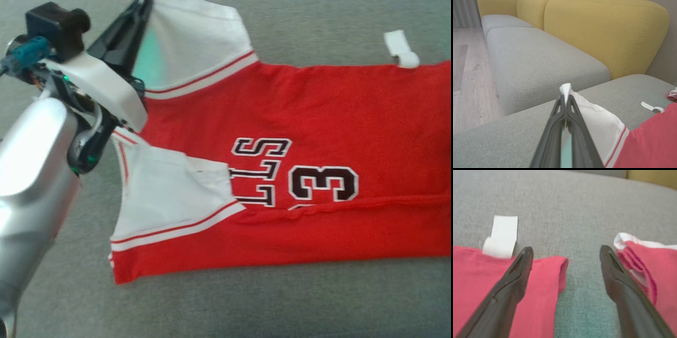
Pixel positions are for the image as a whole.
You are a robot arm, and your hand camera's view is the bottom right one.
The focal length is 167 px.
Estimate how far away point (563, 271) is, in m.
0.145
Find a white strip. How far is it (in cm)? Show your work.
Pixel: (502, 236)
Opposite edges: (491, 232), (516, 239)
Size in pixels = sqrt((516 - 491)^2 + (239 - 232)^2) = 26 px
Physical size: about 2.7 cm
Distance = focal length * physical size / size in pixels = 167 * 2.7 / 26 = 17.3 cm
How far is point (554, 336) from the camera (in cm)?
12.7
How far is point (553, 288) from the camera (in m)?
0.124
